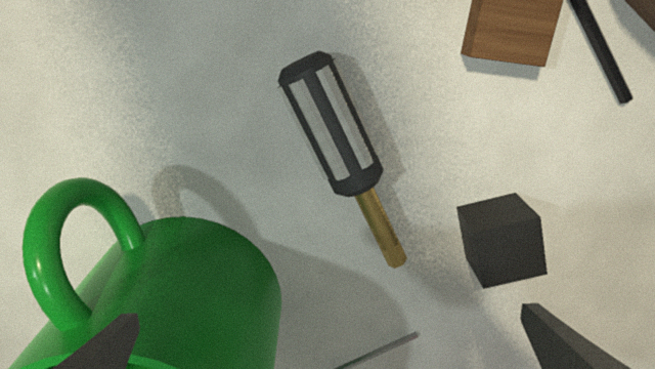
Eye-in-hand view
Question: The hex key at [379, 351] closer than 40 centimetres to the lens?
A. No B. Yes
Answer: B

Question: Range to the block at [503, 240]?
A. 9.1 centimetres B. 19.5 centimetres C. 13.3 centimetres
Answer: B

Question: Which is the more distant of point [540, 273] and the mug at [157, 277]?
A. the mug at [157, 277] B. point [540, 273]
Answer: B

